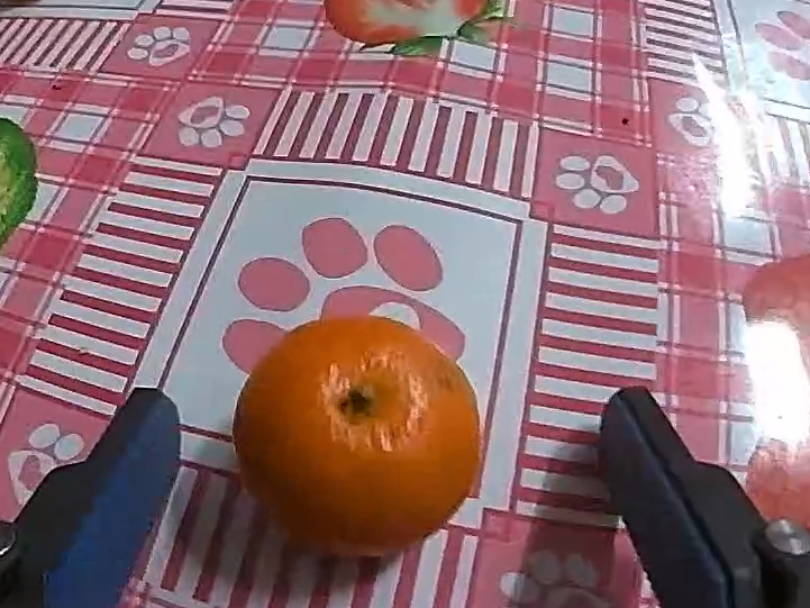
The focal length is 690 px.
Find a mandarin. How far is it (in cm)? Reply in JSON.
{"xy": [355, 434], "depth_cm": 9.2}
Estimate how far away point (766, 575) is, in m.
0.06
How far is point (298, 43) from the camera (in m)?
0.19
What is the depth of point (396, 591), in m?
0.10
